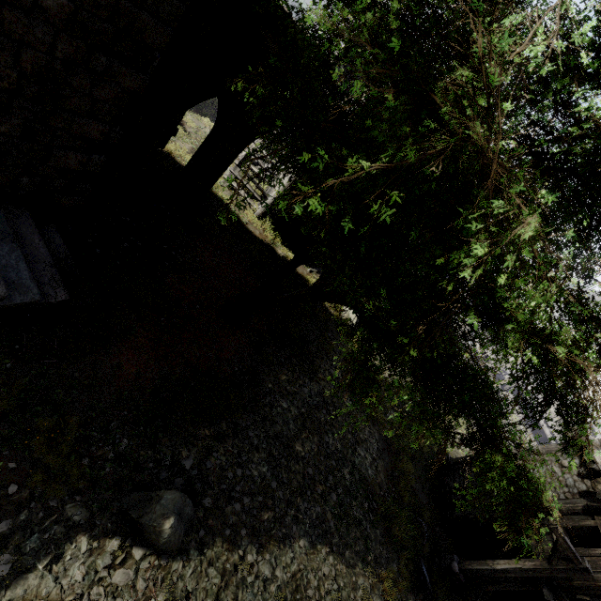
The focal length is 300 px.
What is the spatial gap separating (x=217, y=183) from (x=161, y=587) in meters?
14.3

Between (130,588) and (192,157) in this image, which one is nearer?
(130,588)

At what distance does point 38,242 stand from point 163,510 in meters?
5.77

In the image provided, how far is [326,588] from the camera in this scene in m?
6.99

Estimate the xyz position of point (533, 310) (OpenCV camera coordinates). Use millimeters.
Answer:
(2108, 89, 2715)

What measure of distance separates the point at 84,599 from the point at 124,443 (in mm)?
2133

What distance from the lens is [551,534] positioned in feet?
34.0

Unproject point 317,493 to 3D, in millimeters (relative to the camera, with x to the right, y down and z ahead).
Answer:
(487, 5408, 8422)

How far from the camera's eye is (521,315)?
2736mm

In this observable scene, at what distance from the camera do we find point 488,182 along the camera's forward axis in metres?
2.34

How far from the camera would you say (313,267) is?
16750 mm

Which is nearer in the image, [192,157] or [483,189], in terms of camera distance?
[483,189]

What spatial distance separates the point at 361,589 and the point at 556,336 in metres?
8.16

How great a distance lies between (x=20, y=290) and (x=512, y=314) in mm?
7777

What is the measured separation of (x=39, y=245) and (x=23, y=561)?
5.40 metres

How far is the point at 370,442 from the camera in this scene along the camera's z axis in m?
11.7

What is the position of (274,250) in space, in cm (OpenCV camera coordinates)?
(-125, -244, 1459)

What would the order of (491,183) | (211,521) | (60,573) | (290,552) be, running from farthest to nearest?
(290,552) → (211,521) → (60,573) → (491,183)

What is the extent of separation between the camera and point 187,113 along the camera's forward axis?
16.3m

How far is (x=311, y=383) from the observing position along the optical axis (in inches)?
433

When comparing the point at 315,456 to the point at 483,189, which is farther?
the point at 315,456

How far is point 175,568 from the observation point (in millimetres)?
5230

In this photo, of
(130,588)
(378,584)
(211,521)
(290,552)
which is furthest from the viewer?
(378,584)
